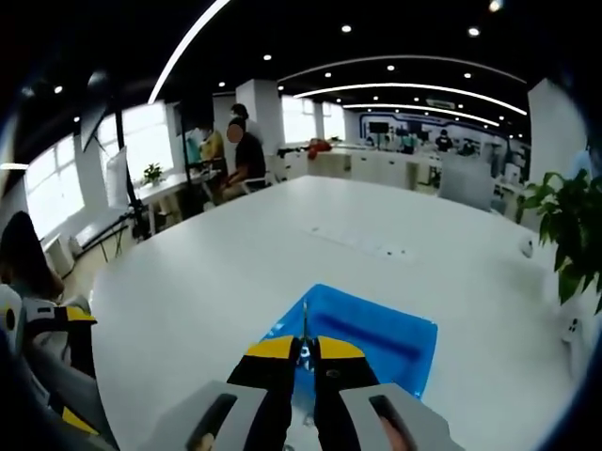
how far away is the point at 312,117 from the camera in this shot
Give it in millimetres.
Approx. 5263 mm.

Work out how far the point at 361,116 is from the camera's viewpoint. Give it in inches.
Approx. 207.0 in.

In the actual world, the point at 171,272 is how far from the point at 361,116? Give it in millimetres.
Approx. 6687 mm.

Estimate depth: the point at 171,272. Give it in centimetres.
Approx. 37.4 cm.

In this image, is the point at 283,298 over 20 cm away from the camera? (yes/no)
Yes.

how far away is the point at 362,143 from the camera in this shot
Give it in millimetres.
Approx. 5416 mm.

